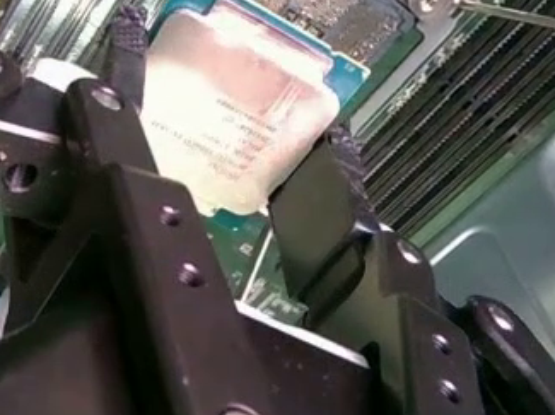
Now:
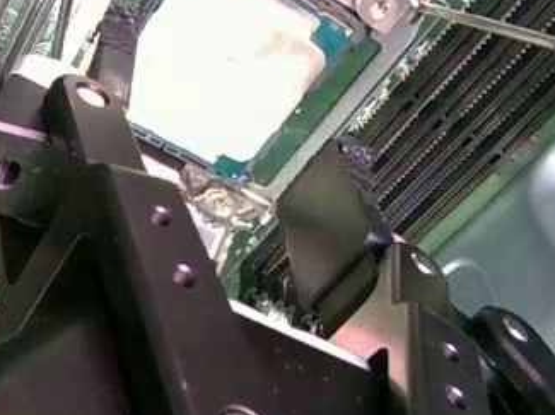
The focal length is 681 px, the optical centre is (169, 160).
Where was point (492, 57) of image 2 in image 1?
[516, 49]
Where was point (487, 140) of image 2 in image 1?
[505, 123]
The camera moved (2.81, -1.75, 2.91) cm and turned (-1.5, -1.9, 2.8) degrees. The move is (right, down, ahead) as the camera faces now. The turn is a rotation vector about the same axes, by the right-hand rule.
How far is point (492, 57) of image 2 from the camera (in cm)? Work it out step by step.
In image 1: (516, 49)
Lens distortion: small
Without the rotation = (516, 49) rotated by (1.5, 1.9, -2.8) degrees = (540, 11)
Parallax in x = 540 − 492 = 48 px
Pixels from centre = 540 − 169 = 371 px
Depth = (focal length × move right − pixels from centre × move ahead) ÷ parallax = (681 × 2.81 − 371 × 2.91) ÷ 48 = (1913.61 − 1079.61) ÷ 48 = 834 ÷ 48 = 17.4 cm
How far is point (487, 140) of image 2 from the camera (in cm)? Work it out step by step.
In image 1: (505, 123)
Lens distortion: small
Without the rotation = (505, 123) rotated by (1.5, 1.9, -2.8) degrees = (532, 87)
Parallax in y = 87 − 140 = -53 px
Pixels from centre = 87 − 160 = -73 px
Depth = (focal length × move down − pixels from centre × move ahead) ÷ parallax = (681 × (-1.75) − (-73) × 2.91) ÷ (-53) = (-1191.75 − (-212.43)) ÷ (-53) = -979.32 ÷ (-53) = 18.5 cm
